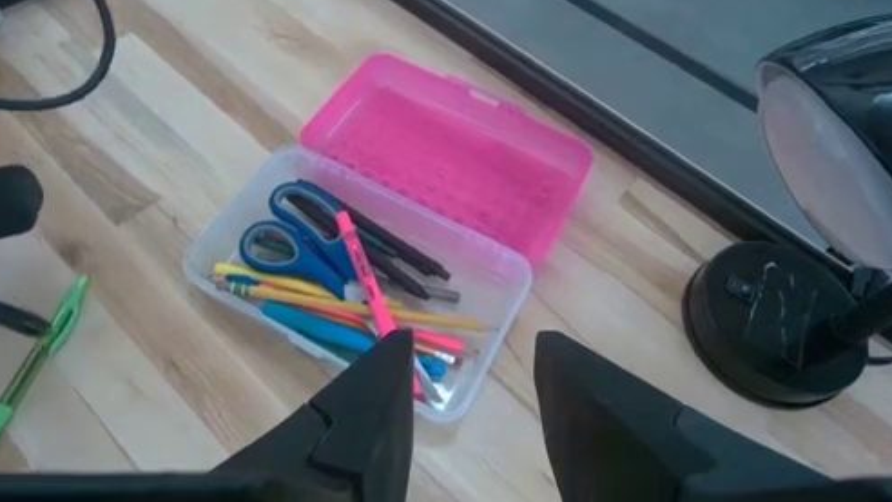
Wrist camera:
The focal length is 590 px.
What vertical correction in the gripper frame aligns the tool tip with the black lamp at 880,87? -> Up by 37 millimetres.
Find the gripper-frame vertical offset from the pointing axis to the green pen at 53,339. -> Down by 138 millimetres.
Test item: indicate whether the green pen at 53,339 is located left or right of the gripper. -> Left.
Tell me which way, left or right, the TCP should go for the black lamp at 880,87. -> Right.
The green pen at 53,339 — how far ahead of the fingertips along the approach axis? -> 251 millimetres.
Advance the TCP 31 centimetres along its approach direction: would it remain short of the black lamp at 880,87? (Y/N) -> N.
